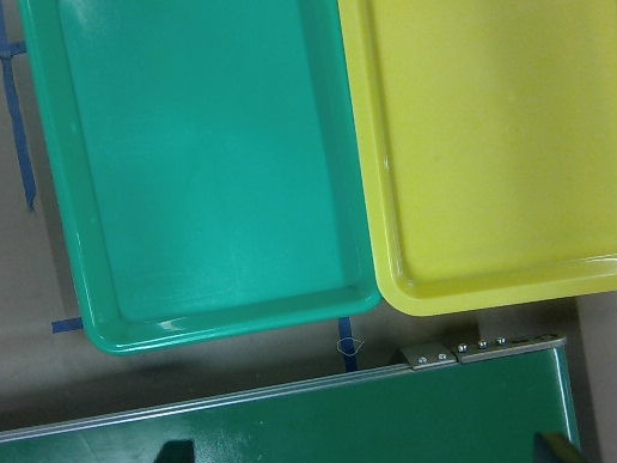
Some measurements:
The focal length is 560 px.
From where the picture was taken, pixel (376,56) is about 458mm away.
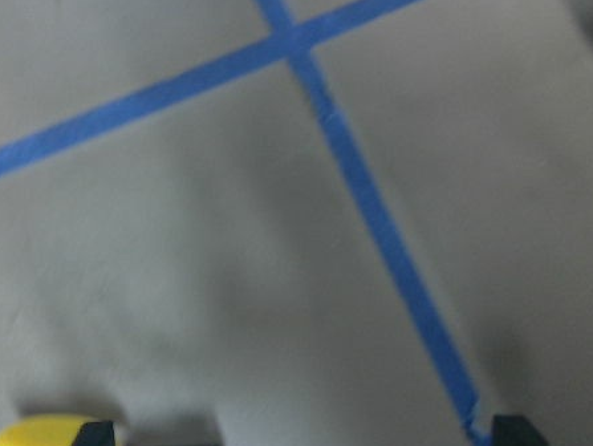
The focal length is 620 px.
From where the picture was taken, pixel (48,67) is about 216mm away.
